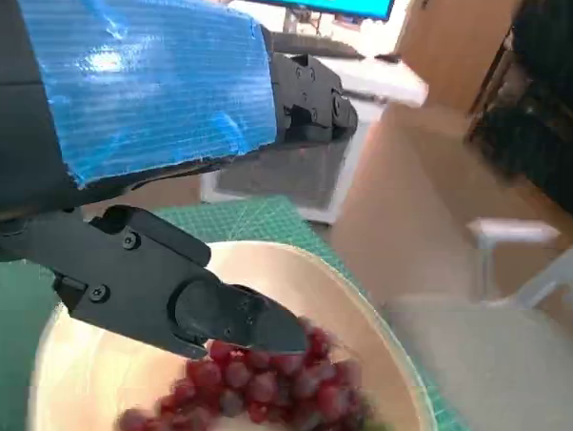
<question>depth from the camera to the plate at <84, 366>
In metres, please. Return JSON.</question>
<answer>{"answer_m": 0.232}</answer>
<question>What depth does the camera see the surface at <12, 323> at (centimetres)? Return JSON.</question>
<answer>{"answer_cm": 28.9}</answer>
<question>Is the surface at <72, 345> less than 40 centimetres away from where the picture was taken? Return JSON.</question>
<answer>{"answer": true}</answer>
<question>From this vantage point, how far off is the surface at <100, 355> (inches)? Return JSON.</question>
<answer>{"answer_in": 9.9}</answer>
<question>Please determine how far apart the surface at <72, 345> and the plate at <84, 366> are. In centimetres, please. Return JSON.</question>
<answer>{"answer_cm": 1.6}</answer>
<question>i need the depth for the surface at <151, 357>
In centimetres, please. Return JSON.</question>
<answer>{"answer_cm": 28.5}</answer>
